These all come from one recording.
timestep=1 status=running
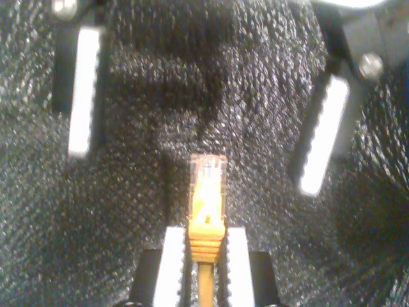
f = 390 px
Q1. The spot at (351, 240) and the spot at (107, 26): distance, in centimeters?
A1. 34.5

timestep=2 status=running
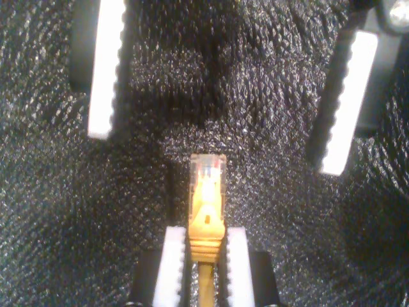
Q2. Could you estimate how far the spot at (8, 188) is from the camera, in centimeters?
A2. 38.8

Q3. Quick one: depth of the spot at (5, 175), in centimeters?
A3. 38.9

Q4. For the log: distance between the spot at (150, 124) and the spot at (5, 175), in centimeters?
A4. 15.0

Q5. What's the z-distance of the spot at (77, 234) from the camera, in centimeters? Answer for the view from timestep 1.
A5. 39.0

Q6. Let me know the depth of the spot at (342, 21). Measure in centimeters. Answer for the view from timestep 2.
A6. 44.4

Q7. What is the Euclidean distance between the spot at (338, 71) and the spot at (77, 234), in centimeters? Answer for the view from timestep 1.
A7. 32.9

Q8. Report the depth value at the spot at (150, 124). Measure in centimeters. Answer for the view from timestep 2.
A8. 40.8

